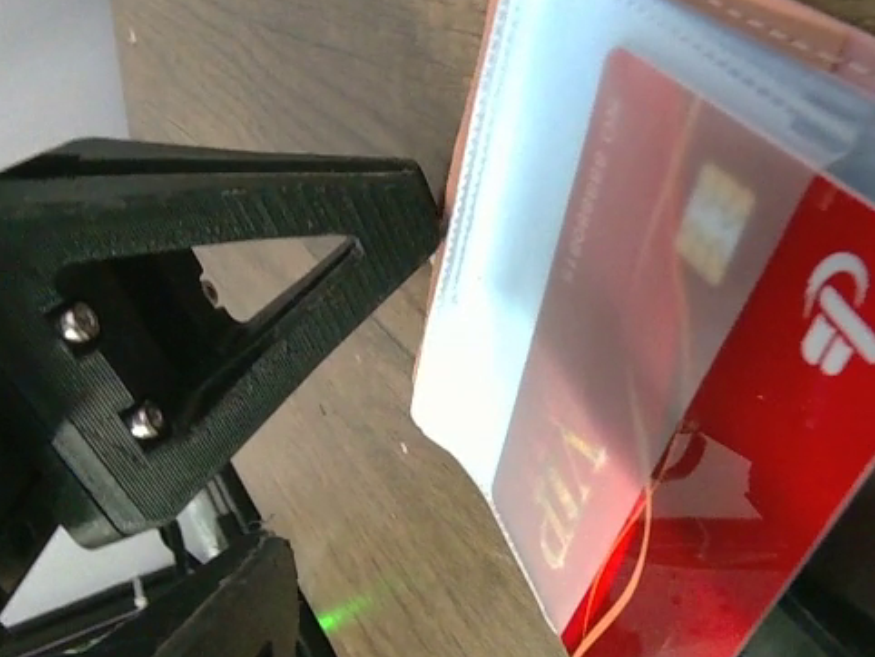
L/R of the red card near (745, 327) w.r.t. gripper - Right.
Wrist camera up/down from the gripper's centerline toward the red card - Up.
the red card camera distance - 7.5 cm.
